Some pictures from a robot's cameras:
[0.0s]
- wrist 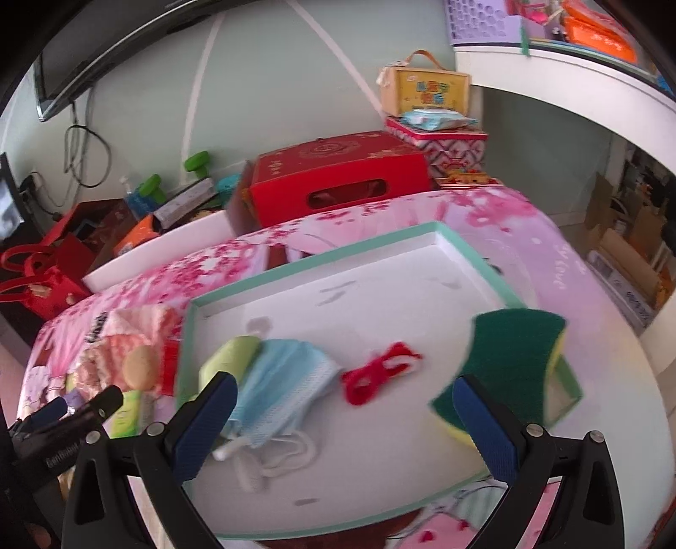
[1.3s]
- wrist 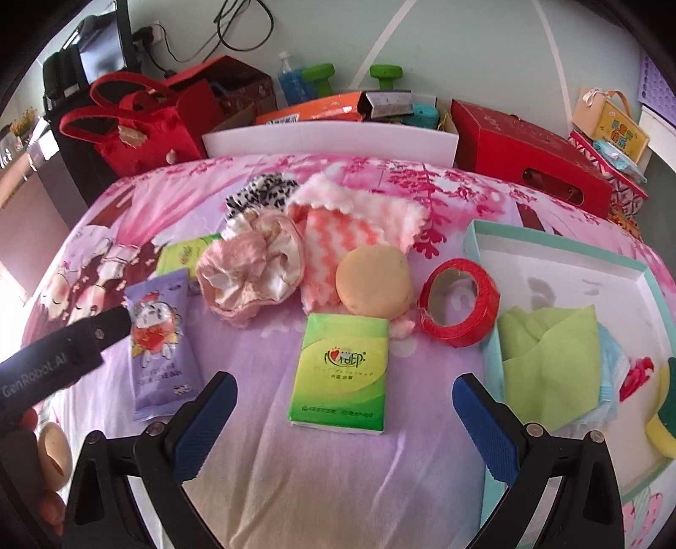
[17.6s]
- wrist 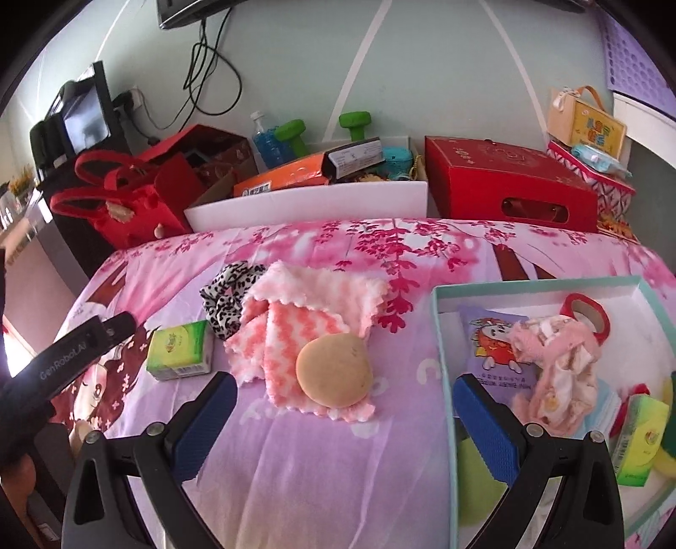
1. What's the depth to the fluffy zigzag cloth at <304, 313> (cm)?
19.6 centimeters
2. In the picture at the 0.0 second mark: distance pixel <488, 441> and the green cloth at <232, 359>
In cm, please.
15.8 centimeters
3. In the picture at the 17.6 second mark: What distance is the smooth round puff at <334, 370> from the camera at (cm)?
16.2 centimeters
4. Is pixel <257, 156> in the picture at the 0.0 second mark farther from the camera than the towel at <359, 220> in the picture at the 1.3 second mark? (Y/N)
Y
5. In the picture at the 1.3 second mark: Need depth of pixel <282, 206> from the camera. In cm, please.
20.2 centimeters
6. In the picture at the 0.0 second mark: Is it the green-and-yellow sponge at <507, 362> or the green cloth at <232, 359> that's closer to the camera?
the green-and-yellow sponge
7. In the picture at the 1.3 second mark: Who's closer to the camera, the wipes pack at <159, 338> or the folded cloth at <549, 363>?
the folded cloth
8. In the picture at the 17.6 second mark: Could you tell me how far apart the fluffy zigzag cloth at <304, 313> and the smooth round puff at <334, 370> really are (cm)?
5.4 centimeters
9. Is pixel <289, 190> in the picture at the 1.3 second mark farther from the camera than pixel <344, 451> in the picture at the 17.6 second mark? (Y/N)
Y
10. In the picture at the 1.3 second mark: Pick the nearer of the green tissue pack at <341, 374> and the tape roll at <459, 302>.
the green tissue pack
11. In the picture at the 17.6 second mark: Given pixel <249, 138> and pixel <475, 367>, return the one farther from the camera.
pixel <249, 138>
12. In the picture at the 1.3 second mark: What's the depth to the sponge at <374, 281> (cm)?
15.2 centimeters
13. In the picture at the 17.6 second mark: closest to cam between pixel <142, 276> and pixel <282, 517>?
pixel <282, 517>
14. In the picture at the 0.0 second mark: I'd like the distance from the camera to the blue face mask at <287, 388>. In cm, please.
16.3 centimeters
